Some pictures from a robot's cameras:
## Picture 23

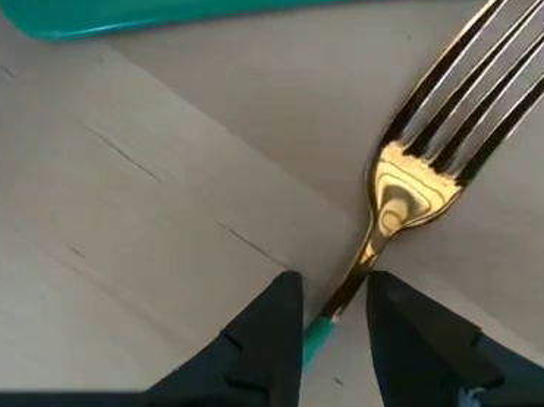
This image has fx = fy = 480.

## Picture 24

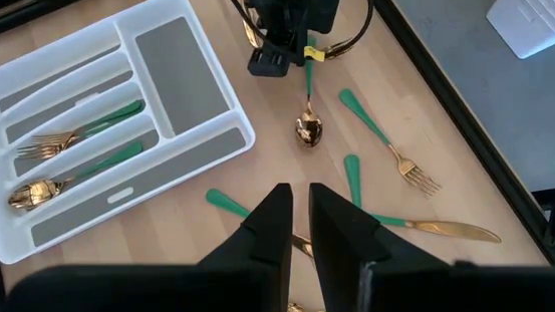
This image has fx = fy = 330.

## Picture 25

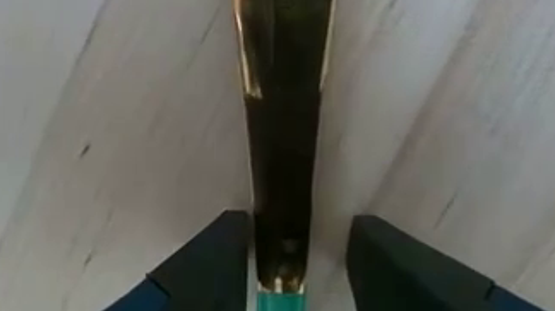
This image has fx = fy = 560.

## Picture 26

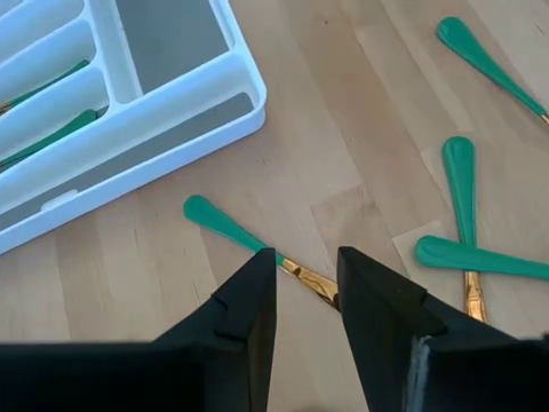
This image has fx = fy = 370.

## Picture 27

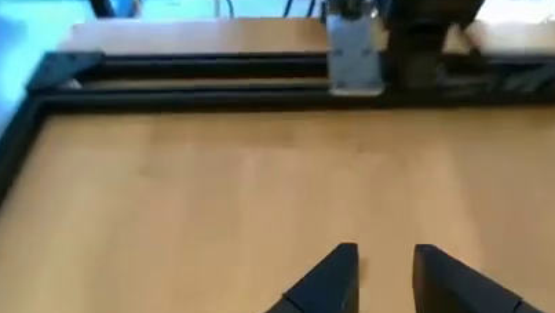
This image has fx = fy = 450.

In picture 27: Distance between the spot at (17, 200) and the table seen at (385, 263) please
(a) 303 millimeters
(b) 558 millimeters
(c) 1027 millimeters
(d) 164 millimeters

(a)

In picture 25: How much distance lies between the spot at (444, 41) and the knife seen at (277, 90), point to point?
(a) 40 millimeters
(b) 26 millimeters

(b)

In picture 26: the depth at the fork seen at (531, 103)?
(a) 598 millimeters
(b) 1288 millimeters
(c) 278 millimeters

(c)

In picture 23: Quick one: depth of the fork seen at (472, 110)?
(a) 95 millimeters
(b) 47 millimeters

(a)

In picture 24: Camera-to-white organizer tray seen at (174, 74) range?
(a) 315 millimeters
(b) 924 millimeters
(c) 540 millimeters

(c)

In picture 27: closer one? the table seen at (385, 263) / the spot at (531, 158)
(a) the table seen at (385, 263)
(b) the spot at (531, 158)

(a)

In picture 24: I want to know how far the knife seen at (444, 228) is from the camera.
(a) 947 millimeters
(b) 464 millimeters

(b)

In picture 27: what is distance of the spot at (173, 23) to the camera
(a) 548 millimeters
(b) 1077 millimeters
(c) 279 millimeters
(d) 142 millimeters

(a)

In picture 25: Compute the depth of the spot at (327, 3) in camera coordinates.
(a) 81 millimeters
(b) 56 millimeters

(a)

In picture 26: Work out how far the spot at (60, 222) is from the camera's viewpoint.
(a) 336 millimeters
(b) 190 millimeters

(a)

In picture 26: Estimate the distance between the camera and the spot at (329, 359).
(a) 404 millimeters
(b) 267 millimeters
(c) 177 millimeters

(b)

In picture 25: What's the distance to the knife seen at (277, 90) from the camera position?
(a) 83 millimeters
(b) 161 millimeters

(a)

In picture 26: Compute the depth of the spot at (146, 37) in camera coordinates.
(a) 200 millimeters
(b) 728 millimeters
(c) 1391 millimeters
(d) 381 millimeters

(d)

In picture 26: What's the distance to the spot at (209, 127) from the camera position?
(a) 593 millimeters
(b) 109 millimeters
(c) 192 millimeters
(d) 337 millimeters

(d)

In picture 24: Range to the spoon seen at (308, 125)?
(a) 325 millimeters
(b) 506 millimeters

(b)

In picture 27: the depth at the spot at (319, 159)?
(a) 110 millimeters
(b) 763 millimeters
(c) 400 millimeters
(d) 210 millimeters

(c)

